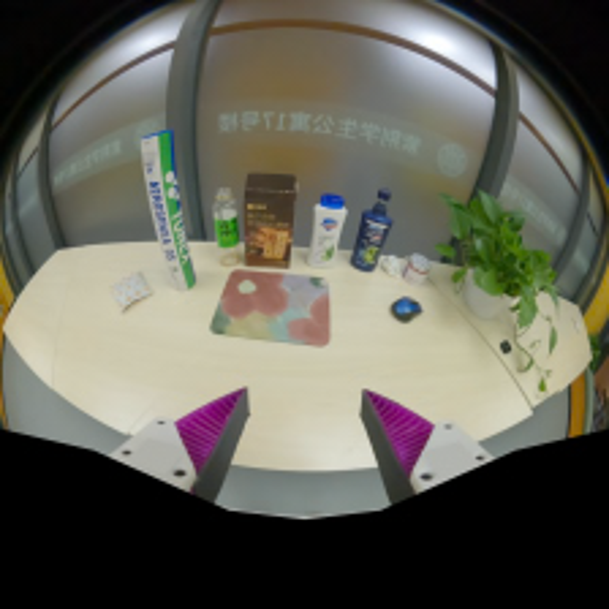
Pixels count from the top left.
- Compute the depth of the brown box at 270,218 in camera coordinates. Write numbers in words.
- fifty-two centimetres
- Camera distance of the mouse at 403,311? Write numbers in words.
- fifty-three centimetres
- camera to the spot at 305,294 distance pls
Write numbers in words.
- fifty-seven centimetres
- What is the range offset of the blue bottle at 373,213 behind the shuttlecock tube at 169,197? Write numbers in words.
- eighteen centimetres
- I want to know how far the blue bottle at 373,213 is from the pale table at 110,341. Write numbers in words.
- seventy-two centimetres
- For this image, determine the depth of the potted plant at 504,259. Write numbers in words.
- forty-five centimetres
